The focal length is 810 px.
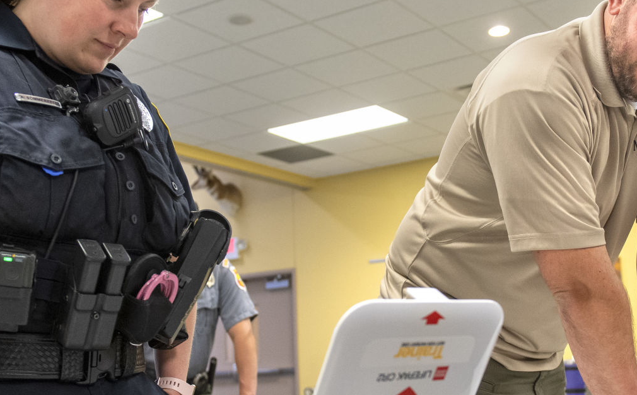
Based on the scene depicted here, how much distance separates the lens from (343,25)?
526 centimetres

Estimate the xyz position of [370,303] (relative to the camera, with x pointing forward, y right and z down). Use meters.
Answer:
(0.57, 0.04, 0.07)

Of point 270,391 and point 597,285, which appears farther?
point 270,391

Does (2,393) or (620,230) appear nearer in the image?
(2,393)

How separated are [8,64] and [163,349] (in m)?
0.44

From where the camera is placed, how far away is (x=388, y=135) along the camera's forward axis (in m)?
7.73

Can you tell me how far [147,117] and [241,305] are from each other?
2.61 meters

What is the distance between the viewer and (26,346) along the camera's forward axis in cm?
90

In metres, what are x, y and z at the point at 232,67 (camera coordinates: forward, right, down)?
(5.91, -0.62, -0.93)

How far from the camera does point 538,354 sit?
1.31 metres

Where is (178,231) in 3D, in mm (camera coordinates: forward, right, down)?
(1121, -192, 48)

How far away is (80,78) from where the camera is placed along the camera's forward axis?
44.7 inches

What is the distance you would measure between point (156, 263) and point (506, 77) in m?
0.54

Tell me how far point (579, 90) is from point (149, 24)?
435cm

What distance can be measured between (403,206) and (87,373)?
25.9 feet

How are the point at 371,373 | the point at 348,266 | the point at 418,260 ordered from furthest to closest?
1. the point at 348,266
2. the point at 418,260
3. the point at 371,373

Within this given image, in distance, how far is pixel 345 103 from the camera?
6.78 m

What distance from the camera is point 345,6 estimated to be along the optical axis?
4993 mm

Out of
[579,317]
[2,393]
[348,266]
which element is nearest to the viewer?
[2,393]

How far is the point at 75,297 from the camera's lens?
91cm

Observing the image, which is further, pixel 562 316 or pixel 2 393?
pixel 562 316

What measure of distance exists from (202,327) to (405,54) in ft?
9.79

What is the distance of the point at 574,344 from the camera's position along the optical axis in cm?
105
